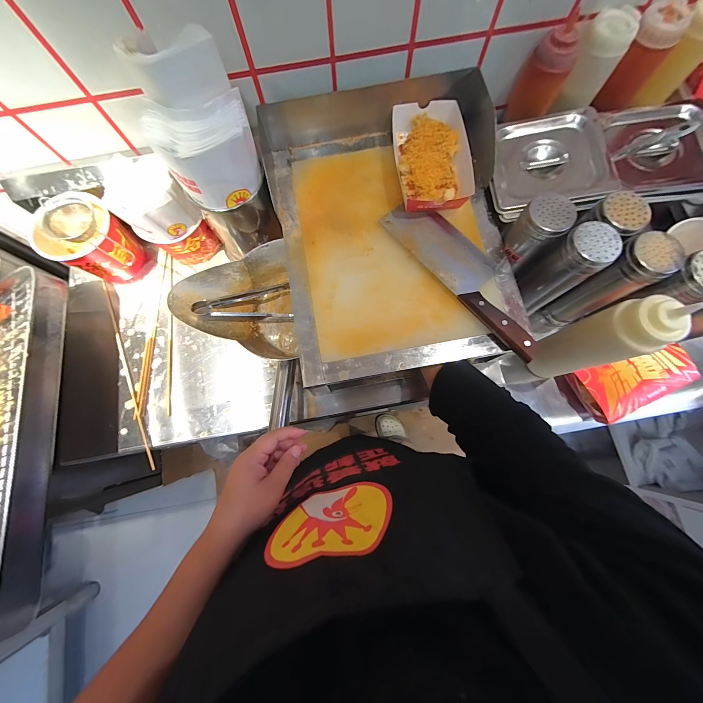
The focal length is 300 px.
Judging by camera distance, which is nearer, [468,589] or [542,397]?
[468,589]

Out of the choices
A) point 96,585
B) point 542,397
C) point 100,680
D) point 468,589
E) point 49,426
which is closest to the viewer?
point 468,589

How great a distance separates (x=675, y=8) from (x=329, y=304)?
2.141 feet

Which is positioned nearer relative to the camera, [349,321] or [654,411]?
[349,321]

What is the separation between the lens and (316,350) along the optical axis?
0.428 meters

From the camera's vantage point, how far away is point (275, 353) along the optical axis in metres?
0.533

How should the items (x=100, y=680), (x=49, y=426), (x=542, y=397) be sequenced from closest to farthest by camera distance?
(x=100, y=680)
(x=49, y=426)
(x=542, y=397)

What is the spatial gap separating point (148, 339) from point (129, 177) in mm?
275

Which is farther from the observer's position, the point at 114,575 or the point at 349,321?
the point at 114,575

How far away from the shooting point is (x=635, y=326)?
0.334m

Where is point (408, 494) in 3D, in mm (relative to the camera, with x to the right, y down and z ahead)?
(50, 126, 262)

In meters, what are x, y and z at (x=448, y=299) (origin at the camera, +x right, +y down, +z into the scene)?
(0.142, -0.076, 0.434)

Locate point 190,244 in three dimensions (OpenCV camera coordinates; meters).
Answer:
(-0.296, -0.197, 0.543)

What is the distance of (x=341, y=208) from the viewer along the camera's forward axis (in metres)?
0.478

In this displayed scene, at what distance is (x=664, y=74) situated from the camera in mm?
482

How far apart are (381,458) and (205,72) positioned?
49.9 cm

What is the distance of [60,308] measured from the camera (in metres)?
0.476

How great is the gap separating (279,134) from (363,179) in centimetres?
16.6

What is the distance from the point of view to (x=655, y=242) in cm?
37.3

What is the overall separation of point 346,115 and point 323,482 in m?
0.581

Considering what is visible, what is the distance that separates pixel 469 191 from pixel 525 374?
328 millimetres

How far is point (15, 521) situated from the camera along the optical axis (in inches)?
14.63

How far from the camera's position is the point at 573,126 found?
457 mm
